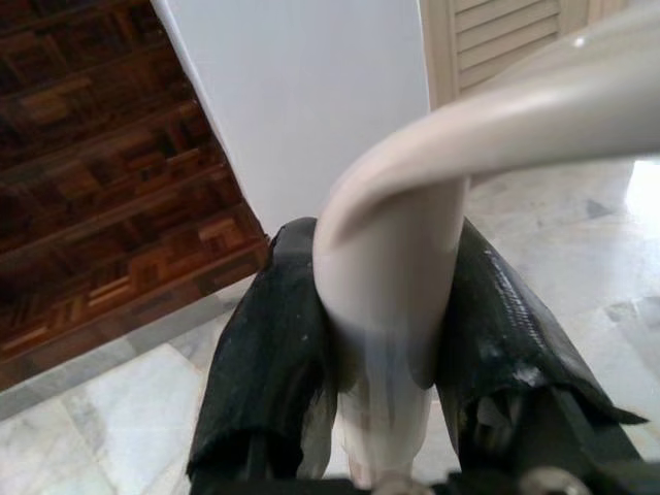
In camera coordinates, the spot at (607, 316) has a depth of 85 cm.
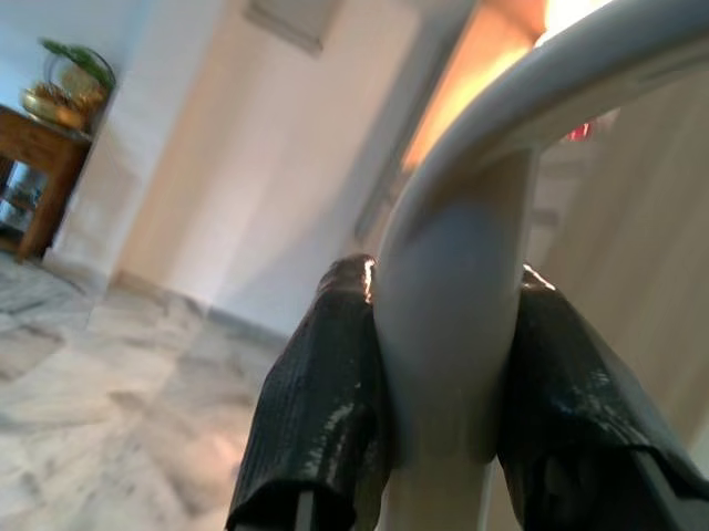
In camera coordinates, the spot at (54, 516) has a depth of 103 cm.
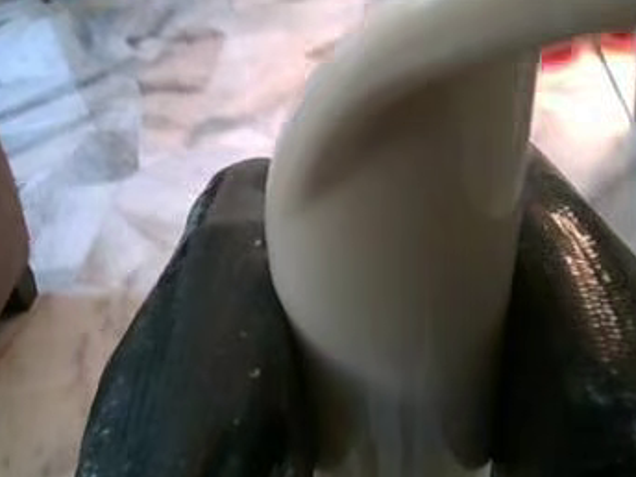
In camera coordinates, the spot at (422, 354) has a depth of 6 cm.
